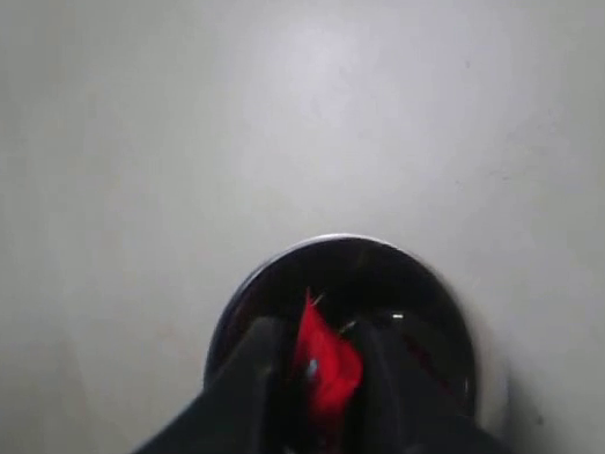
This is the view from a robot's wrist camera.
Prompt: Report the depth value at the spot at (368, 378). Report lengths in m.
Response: 0.095 metres

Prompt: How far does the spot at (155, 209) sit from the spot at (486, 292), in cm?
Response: 15.0 centimetres

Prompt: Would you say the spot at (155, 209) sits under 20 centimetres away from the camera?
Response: No

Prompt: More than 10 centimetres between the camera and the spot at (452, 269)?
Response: Yes

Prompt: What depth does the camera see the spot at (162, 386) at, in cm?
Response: 23.5 centimetres

